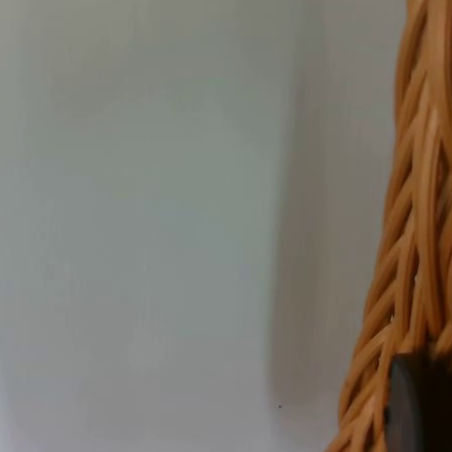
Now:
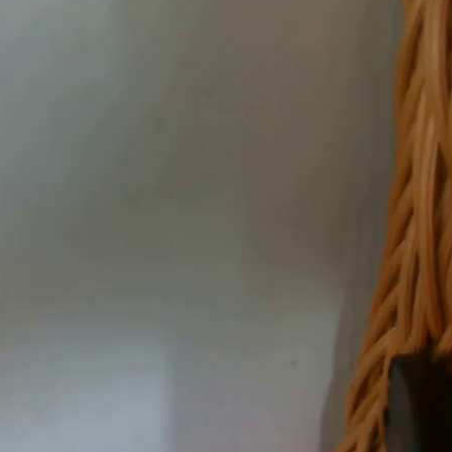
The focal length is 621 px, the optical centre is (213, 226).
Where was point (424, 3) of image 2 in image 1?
moved
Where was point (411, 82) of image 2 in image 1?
moved
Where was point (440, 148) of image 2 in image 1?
moved
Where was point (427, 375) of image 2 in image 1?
on the gripper
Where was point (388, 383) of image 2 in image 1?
on the gripper
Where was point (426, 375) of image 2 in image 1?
on the gripper
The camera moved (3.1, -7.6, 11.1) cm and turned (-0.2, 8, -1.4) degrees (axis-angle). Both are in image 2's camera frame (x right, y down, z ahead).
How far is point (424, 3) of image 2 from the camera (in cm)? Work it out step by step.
In image 1: it moved, so can't triangulate
Estimated depth ≈ 11.1 cm
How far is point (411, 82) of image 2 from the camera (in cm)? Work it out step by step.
In image 1: it moved, so can't triangulate
Estimated depth ≈ 11.6 cm
